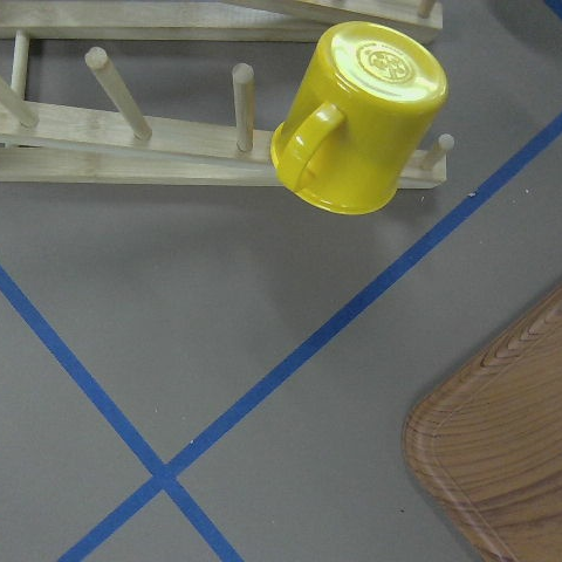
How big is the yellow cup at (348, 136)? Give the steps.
True size ≈ 9.3 cm
Edges: (315, 205), (400, 33)
Size in pixels = √((400 - 315)² + (205 - 33)²) = 192 px
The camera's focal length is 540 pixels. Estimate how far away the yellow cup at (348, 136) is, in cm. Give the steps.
Depth = focal length · true size / size in pixels = 540 · 9.3 / 192 = 26.2 cm
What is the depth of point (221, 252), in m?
0.35
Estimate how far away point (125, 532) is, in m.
0.33
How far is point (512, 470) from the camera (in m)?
0.32
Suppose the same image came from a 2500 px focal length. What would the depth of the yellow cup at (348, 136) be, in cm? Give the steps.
Depth = focal length · true size / size in pixels = 2500 · 9.3 / 192 = 121.1 cm
